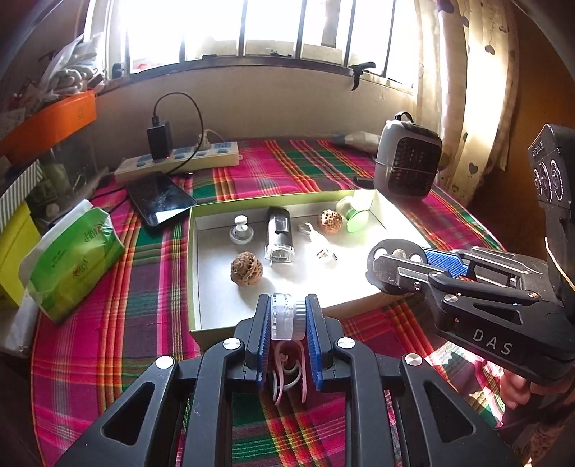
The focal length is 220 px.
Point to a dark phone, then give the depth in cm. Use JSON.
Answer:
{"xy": [160, 201], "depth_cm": 26.8}

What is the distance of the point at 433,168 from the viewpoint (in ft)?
0.95

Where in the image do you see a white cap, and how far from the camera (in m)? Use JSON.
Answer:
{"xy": [286, 316], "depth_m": 0.104}

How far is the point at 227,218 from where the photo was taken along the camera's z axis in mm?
242

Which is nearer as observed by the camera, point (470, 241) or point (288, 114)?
point (470, 241)

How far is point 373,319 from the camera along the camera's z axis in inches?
7.06

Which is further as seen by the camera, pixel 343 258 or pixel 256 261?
pixel 343 258

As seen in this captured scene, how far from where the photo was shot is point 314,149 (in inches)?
18.65

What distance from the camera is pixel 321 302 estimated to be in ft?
0.62

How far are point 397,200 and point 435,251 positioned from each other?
0.23m

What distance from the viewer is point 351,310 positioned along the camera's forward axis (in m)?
0.17

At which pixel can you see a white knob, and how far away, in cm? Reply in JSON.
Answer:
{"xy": [242, 230], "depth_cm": 21.9}

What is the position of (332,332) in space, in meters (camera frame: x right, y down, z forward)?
(0.019, 0.037, 0.086)

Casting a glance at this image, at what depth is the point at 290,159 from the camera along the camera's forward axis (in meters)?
0.42

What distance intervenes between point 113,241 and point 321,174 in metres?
0.34

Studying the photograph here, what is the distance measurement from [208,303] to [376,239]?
7.90 inches

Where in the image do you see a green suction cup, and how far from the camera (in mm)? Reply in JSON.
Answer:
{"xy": [354, 214], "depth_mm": 242}

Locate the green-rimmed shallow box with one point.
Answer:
(192, 273)

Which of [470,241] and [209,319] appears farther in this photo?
[470,241]

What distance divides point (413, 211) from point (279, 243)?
248mm

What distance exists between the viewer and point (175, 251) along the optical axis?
21.8cm

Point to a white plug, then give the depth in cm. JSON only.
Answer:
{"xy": [320, 244], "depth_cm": 22.3}

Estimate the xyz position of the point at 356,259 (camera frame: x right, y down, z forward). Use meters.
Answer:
(0.074, 0.016, 0.229)
